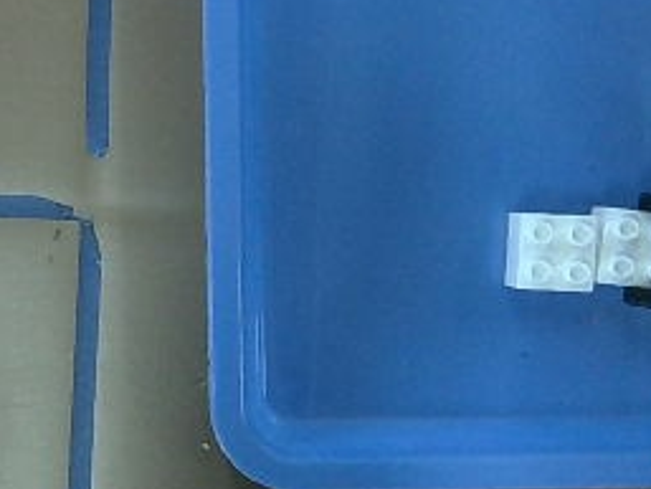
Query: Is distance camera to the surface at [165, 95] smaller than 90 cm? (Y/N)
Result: Y
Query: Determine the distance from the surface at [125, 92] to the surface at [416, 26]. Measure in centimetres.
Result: 12.8 cm
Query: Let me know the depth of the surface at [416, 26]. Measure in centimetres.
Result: 51.3 cm
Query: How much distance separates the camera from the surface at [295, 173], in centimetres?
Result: 51.0 cm
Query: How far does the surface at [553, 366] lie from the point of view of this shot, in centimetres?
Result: 52.9 cm
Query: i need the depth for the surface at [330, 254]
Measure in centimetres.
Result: 51.4 cm
